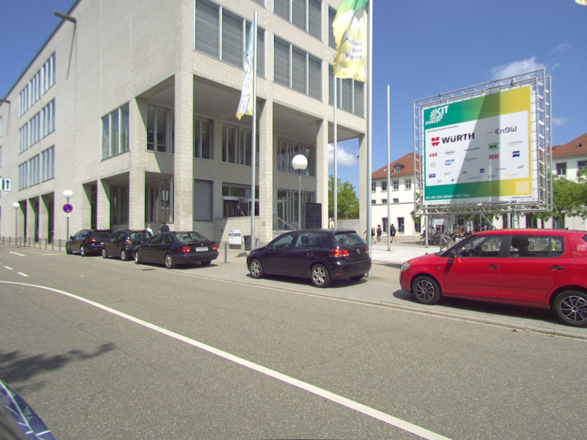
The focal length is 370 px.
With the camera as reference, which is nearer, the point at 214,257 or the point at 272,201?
the point at 214,257

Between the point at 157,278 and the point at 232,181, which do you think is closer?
the point at 157,278

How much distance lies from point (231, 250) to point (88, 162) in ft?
42.6

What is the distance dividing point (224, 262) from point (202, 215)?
975 centimetres

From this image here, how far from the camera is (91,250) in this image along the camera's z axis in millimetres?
20056

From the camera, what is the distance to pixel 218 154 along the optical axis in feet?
85.3

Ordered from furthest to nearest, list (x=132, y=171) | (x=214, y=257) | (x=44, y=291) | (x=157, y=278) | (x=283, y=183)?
(x=283, y=183), (x=132, y=171), (x=214, y=257), (x=157, y=278), (x=44, y=291)

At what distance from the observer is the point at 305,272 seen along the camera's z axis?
9599 mm

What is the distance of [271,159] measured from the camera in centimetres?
2224

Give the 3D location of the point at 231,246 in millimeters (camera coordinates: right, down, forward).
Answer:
(-4044, 1666, 24147)

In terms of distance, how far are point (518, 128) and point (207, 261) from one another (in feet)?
36.7

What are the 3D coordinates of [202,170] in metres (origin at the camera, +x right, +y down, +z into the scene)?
(-6.17, -3.28, 25.03)

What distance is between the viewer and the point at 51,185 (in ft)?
112

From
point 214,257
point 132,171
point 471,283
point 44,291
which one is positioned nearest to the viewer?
point 471,283

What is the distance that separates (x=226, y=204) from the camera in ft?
94.6

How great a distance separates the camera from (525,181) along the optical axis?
9.46 metres

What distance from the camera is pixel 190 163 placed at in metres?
18.3

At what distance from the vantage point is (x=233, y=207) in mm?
27362

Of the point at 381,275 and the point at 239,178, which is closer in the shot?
the point at 381,275

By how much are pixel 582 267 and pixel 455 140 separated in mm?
6011

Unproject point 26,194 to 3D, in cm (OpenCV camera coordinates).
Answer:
(-2942, -274, 4125)

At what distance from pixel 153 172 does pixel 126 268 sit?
8836 mm

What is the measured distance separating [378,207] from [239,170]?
3689 centimetres
